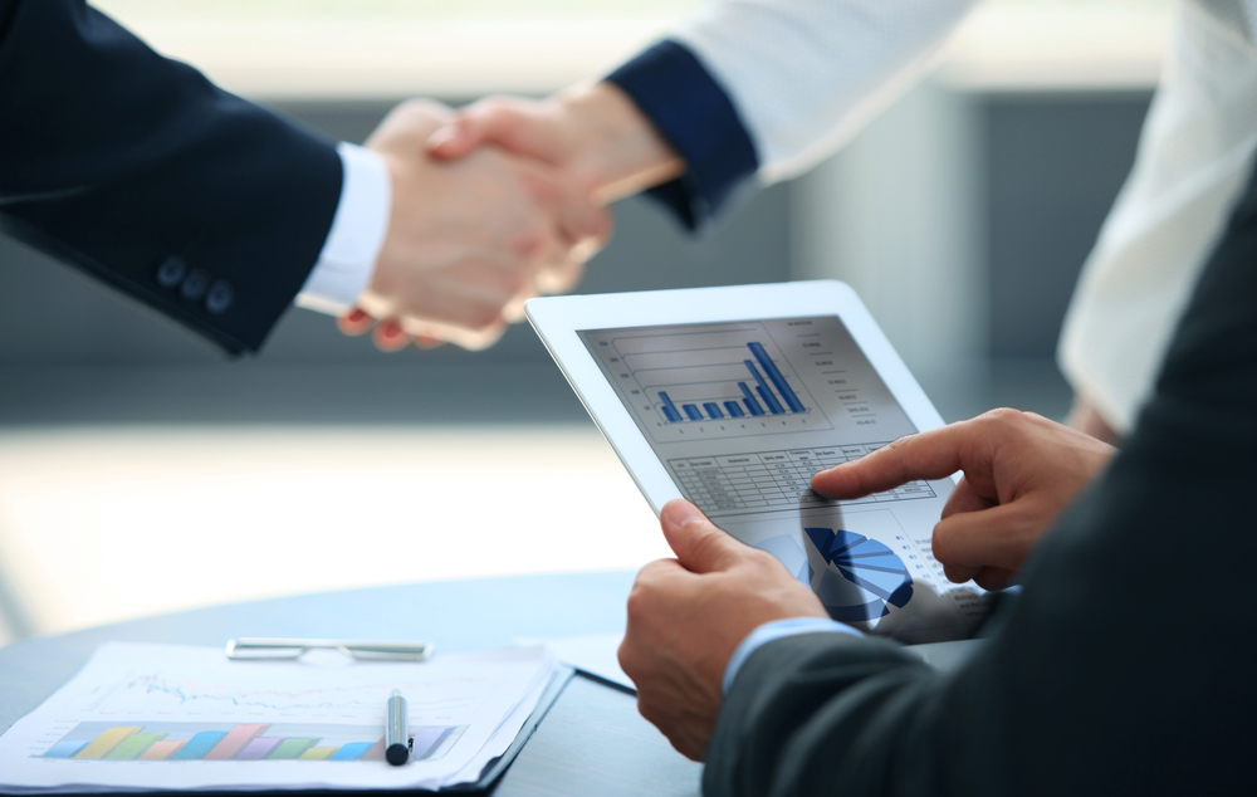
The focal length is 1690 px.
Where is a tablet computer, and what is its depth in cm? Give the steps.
Pixel: (771, 431)
Edge pixels: (533, 299), (982, 609)
Apparent size = √((982 − 533)² + (609 − 299)²) = 546 px
True size ≈ 26.2 cm
Depth = focal length × true size / apparent size = 1690 × 26.2 / 546 = 81.1 cm
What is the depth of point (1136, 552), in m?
0.520
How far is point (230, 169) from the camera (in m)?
1.175
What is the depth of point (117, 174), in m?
1.124
